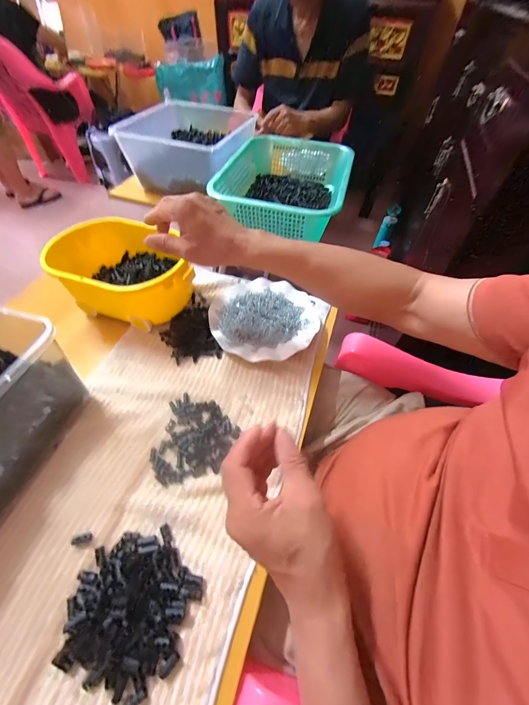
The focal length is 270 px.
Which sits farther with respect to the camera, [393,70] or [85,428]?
[393,70]

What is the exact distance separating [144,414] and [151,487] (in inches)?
3.87

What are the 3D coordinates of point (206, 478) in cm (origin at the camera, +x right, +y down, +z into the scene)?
(-7.2, 15.8, 33.9)

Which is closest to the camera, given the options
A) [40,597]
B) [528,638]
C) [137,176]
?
[528,638]

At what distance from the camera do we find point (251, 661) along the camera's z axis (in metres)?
0.282

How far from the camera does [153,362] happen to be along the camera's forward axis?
0.439 m

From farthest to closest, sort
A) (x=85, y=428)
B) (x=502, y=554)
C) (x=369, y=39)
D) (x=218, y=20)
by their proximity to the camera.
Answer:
(x=218, y=20) → (x=369, y=39) → (x=85, y=428) → (x=502, y=554)

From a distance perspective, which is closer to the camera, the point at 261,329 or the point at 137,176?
the point at 261,329

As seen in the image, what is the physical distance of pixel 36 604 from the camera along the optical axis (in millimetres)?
276

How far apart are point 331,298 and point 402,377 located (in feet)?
0.681

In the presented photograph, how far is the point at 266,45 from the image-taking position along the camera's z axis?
104.0 cm

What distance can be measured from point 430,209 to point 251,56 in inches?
36.21

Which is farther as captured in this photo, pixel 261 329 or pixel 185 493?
pixel 261 329

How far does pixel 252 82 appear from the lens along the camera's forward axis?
43.46 inches

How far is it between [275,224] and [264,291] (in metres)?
0.202

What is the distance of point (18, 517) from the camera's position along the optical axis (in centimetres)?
30.6

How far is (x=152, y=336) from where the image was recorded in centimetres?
47.0

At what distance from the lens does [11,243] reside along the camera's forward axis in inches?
62.62

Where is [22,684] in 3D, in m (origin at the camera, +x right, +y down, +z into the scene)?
(-0.213, 0.293, 0.240)

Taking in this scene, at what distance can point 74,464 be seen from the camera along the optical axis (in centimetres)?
34.7

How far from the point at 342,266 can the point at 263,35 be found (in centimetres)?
124.9

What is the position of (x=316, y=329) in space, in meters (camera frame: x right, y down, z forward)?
(0.088, -0.039, 0.457)

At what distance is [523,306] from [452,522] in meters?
0.196
